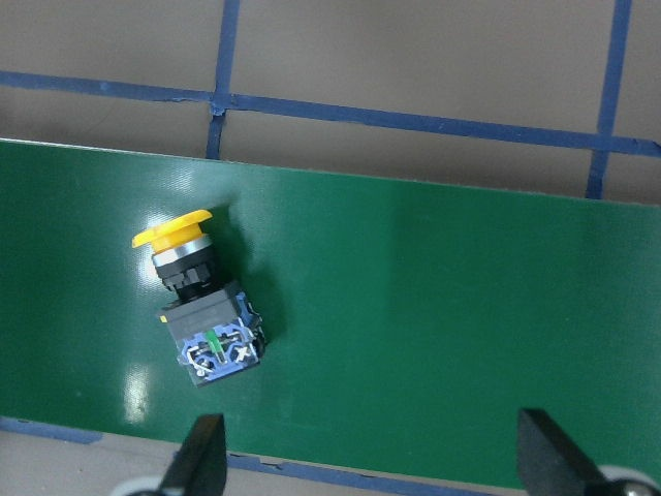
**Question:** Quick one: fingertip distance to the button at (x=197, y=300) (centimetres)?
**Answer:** 10.9 centimetres

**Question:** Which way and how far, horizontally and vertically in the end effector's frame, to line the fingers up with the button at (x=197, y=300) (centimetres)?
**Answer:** 7.7 centimetres left; 2.5 centimetres up

